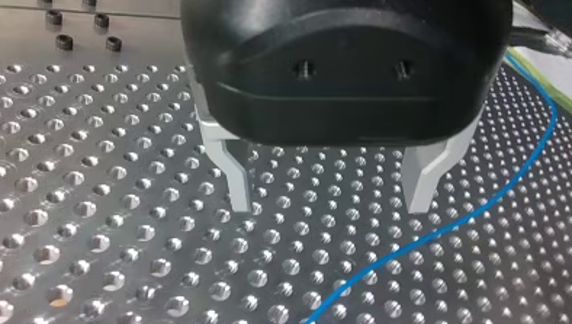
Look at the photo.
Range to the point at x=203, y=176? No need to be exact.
247 mm
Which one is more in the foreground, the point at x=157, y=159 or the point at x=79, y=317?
the point at x=79, y=317
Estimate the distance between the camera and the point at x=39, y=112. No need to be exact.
241 mm
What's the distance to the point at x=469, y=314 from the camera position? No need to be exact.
238 mm
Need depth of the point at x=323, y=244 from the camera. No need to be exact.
239 mm
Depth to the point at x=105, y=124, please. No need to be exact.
251 mm
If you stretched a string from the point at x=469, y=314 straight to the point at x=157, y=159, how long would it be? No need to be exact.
191 mm
